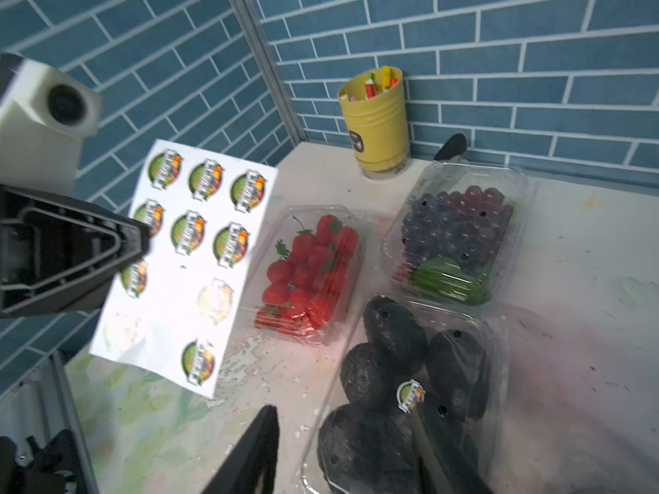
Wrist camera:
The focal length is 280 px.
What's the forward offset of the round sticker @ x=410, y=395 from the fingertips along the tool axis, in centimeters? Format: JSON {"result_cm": 10.5}
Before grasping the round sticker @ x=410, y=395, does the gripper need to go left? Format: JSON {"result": false}
